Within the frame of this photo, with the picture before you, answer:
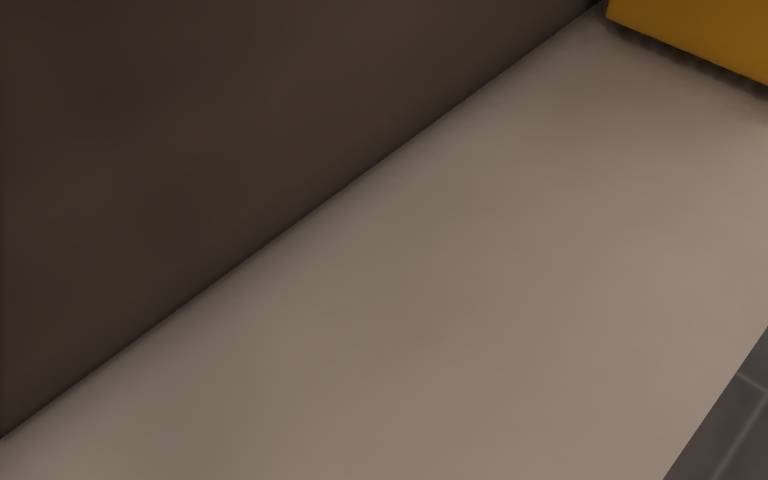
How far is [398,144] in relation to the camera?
0.64 meters

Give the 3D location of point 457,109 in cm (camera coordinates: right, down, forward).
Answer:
(7.3, -12.9, 67.9)

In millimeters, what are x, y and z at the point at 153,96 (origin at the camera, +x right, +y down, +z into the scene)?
(-136, -85, 404)

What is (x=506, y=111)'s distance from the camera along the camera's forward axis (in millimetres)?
676

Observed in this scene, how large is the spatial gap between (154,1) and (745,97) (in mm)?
579

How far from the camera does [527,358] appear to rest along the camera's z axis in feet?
1.62

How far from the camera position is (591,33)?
763 millimetres

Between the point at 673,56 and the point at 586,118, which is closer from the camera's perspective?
the point at 586,118

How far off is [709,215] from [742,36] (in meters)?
0.20

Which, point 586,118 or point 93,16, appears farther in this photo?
point 586,118

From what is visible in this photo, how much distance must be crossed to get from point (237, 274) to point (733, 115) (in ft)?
1.63

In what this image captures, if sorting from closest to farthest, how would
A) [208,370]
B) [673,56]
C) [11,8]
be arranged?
1. [11,8]
2. [208,370]
3. [673,56]

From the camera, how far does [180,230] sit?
1.578 feet

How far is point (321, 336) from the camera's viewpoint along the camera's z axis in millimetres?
507

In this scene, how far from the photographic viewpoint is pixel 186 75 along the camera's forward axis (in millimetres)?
414

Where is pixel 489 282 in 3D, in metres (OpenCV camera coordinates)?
(0.083, 0.033, 0.538)

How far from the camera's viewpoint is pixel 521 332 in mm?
508

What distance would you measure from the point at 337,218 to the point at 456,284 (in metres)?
0.12

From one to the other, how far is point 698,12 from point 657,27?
46mm

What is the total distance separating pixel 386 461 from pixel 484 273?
0.17 meters

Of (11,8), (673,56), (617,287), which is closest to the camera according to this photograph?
(11,8)

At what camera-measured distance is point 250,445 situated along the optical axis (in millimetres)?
453

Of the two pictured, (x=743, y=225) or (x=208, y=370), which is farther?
(x=743, y=225)
